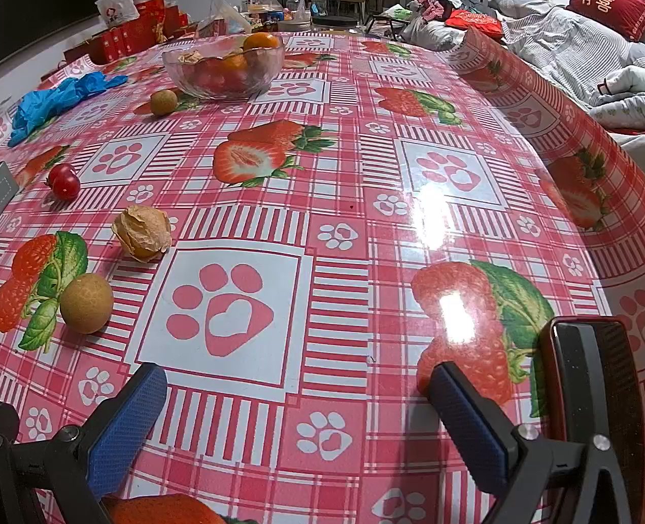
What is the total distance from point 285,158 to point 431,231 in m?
0.104

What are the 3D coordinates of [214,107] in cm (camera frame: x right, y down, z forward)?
(-9.8, -14.6, 25.4)

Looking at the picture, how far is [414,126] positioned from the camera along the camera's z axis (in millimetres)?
240

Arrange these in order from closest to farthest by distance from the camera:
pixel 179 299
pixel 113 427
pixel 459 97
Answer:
pixel 113 427 < pixel 179 299 < pixel 459 97

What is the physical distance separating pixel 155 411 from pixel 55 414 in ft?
0.196

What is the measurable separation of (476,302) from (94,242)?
0.689ft

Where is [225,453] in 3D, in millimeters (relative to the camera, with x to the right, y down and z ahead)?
(-33, 67, 90)

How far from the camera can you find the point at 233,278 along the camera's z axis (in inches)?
5.38

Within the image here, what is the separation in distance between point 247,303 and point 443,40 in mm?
2090

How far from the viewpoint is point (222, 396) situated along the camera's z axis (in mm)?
104

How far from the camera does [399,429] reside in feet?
0.329

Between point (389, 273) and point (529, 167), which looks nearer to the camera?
point (389, 273)

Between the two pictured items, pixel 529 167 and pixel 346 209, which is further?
pixel 529 167

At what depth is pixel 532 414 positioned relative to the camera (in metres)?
0.101

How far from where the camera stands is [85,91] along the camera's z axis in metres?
0.312

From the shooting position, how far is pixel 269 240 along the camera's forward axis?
152 millimetres

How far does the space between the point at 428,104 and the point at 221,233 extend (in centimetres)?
25.2

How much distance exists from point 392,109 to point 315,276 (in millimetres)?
203

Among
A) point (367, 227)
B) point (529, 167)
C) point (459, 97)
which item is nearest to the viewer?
point (367, 227)

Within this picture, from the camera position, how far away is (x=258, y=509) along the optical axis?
7.9 centimetres

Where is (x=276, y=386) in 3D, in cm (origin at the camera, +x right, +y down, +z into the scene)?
(-1.7, 4.6, 10.8)

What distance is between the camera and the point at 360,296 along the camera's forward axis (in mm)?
135
